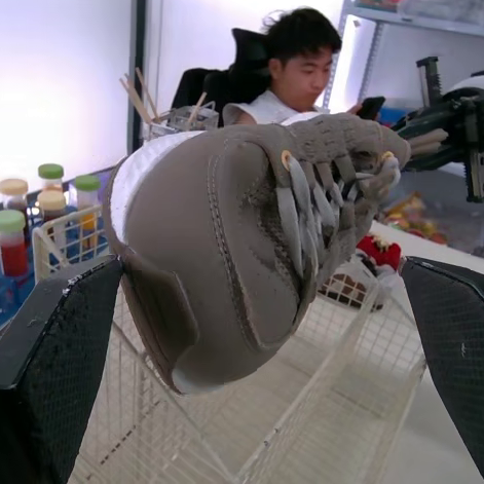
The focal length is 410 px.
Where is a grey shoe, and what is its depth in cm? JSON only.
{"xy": [229, 222], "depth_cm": 10.4}
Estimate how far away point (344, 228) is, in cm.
19.3
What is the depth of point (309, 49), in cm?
111.0
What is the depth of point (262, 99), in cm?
114.6
